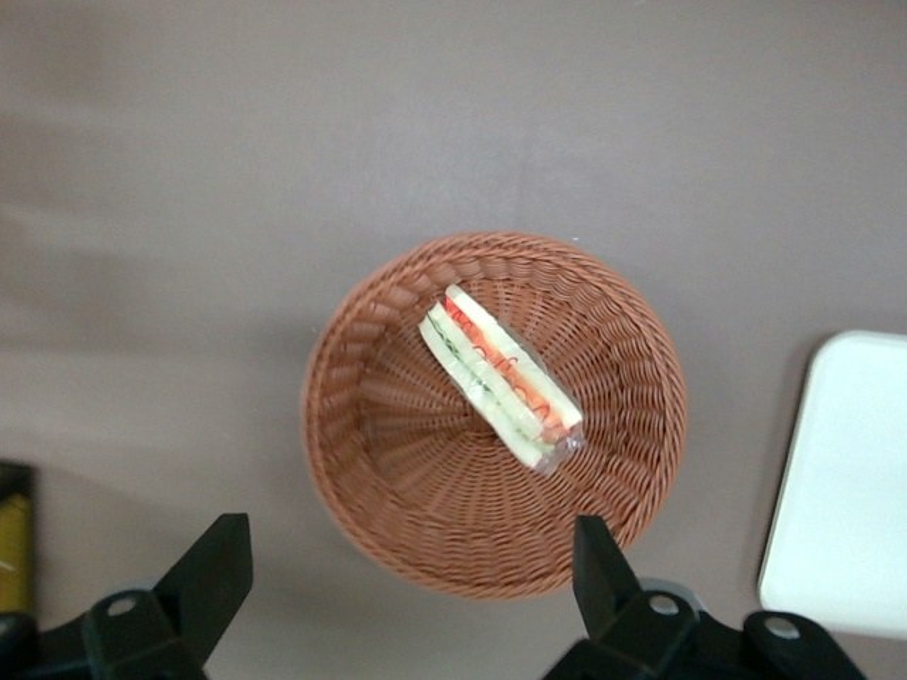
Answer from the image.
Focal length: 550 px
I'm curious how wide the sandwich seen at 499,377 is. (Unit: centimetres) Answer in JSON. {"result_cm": 5.3}
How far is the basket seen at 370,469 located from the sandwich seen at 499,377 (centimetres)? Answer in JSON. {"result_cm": 16.6}
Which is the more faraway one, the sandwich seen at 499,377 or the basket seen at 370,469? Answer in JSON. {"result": "basket"}
